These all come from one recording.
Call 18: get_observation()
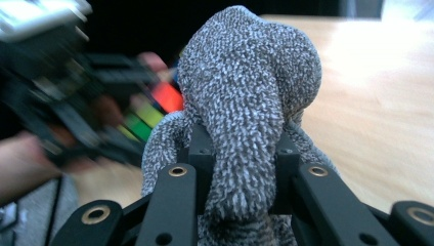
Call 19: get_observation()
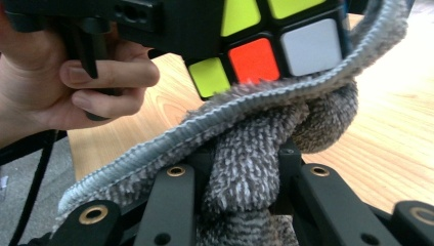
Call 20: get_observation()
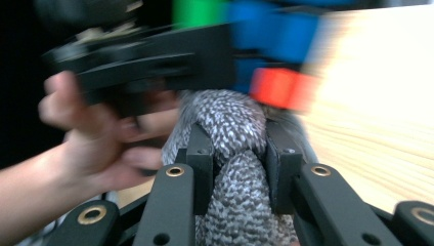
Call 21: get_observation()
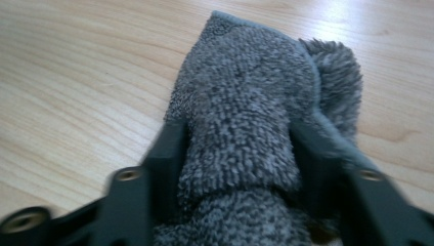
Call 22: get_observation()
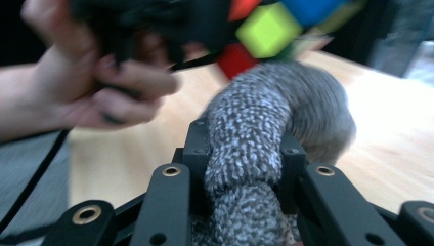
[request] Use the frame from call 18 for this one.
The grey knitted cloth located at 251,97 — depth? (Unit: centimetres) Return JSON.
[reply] {"result_cm": 8.0}
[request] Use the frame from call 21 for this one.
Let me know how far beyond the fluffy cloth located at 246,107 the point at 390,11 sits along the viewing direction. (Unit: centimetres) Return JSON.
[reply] {"result_cm": 11.1}
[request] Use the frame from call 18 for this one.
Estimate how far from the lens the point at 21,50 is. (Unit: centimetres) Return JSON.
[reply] {"result_cm": 13.6}
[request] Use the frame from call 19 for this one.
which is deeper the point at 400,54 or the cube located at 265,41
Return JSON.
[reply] {"result": "point at 400,54"}
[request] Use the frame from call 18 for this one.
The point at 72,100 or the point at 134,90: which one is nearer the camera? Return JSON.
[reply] {"result": "point at 72,100"}
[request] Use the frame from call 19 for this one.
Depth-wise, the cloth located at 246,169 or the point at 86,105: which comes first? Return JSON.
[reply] {"result": "cloth located at 246,169"}
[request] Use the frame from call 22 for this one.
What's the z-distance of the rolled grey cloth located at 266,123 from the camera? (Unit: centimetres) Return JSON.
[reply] {"result_cm": 8.0}
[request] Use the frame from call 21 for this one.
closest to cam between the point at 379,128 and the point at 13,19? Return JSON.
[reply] {"result": "point at 379,128"}
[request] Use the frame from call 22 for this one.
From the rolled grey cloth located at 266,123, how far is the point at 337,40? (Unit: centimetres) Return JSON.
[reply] {"result_cm": 138.7}
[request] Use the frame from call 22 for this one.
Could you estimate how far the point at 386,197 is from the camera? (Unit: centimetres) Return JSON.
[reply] {"result_cm": 21.8}
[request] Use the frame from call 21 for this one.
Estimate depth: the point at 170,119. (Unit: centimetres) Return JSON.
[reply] {"result_cm": 10.1}
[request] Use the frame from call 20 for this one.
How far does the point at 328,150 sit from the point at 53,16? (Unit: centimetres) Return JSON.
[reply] {"result_cm": 24.8}
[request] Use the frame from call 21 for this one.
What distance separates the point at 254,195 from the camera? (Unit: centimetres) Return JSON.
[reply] {"result_cm": 6.6}
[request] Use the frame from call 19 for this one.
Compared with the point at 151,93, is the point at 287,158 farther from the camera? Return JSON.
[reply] {"result": false}
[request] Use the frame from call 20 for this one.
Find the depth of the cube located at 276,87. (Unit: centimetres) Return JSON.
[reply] {"result_cm": 8.2}
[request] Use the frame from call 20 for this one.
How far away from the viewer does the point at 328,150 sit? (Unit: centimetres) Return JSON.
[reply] {"result_cm": 22.7}
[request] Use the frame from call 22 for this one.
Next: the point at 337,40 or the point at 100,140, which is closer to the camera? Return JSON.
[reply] {"result": "point at 100,140"}
